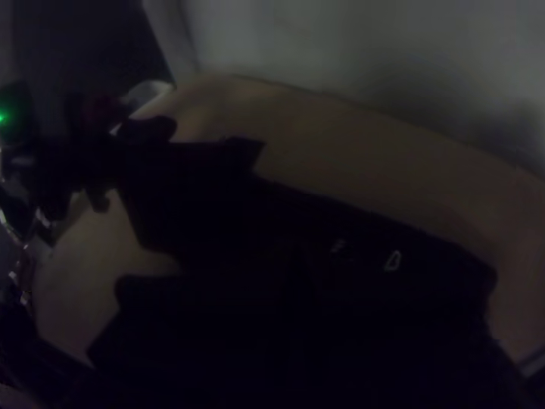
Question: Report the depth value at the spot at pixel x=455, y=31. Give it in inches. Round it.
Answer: I'd estimate 11 inches.

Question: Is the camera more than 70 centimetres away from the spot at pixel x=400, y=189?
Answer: no

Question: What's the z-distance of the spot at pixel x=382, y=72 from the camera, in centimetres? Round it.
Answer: 45 centimetres from the camera.

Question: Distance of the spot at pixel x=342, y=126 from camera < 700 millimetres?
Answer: yes

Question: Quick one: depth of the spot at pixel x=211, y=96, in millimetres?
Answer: Close to 618 millimetres.

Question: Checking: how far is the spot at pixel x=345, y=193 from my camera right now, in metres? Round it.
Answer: It's 0.32 metres away.

